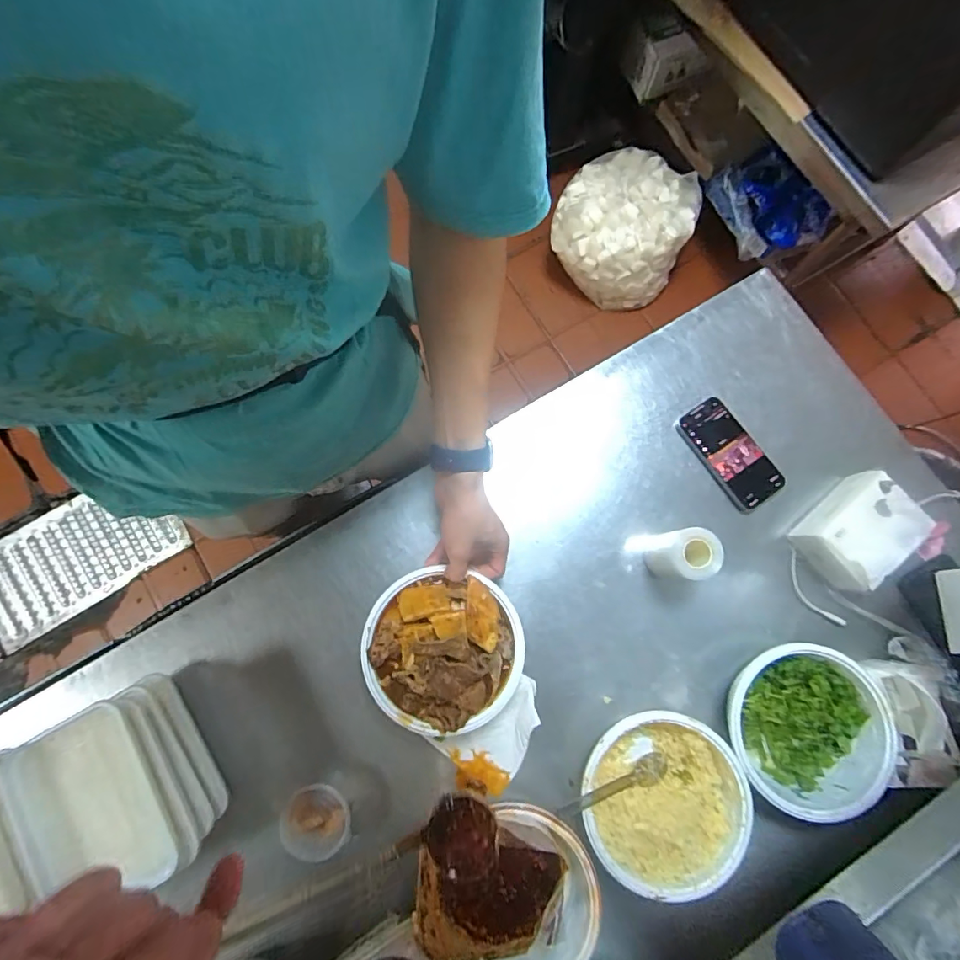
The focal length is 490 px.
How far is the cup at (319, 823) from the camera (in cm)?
51.7
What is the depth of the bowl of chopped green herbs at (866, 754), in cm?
52.9
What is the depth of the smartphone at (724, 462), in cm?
62.3
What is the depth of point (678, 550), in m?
0.53
